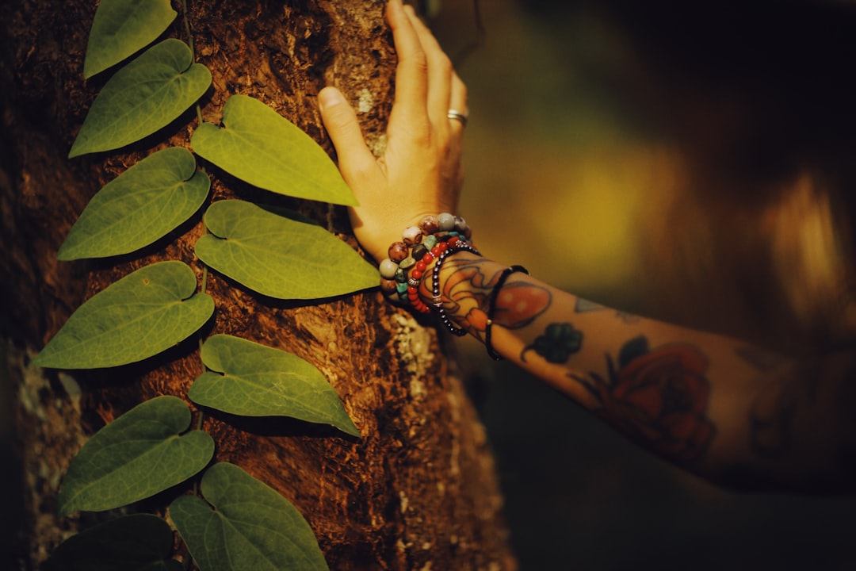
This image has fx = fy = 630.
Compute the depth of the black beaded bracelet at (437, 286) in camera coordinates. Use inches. Estimated at 15.3 inches.
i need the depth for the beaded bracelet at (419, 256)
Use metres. Roughly 0.392 metres.
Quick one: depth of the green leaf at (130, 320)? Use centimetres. Estimated at 37.0 centimetres.
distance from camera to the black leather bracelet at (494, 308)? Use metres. Roughly 0.365 metres from the viewpoint.
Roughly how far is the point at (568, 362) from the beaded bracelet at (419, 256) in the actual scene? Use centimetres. It comes to 11.3 centimetres.
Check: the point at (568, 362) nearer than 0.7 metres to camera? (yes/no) Yes
